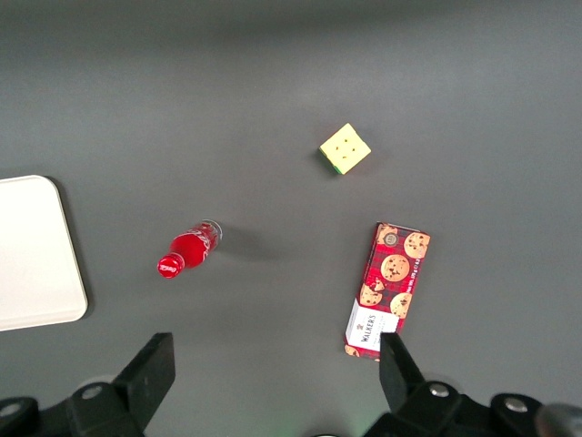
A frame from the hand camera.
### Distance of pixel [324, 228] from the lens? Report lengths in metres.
Pixel [324, 228] sits about 0.615 m away.

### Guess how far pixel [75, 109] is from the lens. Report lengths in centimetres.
It's roughly 57.6 cm from the lens.

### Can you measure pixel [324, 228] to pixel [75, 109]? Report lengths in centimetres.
Close to 46.1 cm.

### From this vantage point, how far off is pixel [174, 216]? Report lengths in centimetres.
60.9 cm or so.

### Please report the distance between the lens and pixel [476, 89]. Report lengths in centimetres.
Approximately 57.6 cm.

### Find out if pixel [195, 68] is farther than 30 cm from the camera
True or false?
true

